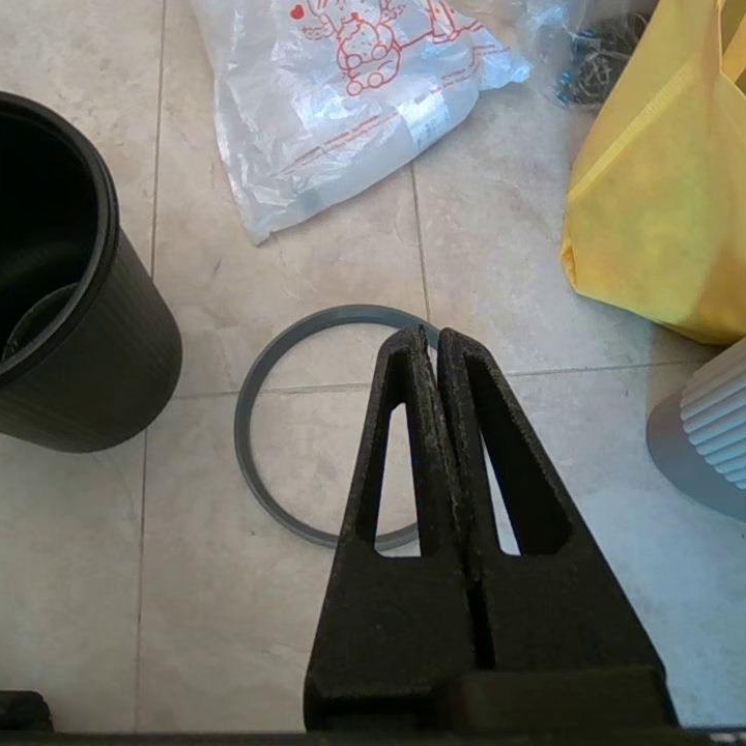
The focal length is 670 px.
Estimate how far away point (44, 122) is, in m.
0.496
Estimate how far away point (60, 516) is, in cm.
66.8
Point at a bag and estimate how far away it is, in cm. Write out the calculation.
Pixel: (353, 76)
Endpoints: (215, 123), (527, 66)
Size in the image = sqrt((527 - 215)^2 + (123 - 66)^2) = 317 px
True size: about 36.2 cm
Distance = focal length * true size / size in the image = 670 * 36.2 / 317 = 76.5 cm
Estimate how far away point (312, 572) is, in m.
0.654
